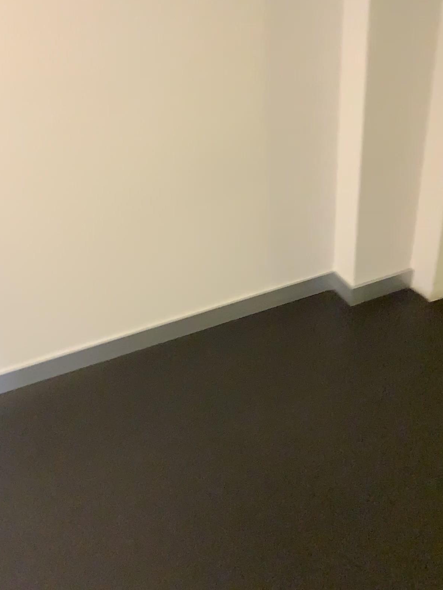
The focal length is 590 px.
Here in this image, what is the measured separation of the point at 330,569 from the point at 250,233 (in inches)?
42.8

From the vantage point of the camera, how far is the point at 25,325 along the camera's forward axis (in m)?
1.91

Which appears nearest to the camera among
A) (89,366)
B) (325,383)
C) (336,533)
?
(336,533)

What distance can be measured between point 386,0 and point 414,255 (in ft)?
2.95

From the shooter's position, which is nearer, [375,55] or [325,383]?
[375,55]

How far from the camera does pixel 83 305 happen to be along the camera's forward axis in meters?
1.95

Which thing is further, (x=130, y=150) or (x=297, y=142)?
(x=297, y=142)

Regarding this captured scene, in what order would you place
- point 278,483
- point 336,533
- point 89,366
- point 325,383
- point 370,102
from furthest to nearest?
point 89,366 > point 325,383 > point 370,102 > point 278,483 > point 336,533

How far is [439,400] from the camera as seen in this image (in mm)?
1817

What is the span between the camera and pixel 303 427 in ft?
5.83

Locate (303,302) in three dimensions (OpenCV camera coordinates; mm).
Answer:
(312, 30, 2261)

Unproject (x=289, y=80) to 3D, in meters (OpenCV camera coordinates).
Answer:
(0.21, -0.65, 1.79)

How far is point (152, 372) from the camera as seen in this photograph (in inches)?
79.4

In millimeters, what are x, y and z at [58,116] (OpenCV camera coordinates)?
(-443, -485, 1596)

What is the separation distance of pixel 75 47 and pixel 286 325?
3.83 feet

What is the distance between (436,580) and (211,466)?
0.63 m

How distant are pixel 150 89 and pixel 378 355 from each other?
112 centimetres

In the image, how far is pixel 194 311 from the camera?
2132 millimetres

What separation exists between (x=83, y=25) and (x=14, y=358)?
1065mm

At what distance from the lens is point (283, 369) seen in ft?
6.51

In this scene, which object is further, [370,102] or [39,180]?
[370,102]

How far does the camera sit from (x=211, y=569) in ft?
4.73

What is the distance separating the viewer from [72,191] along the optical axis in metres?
1.73
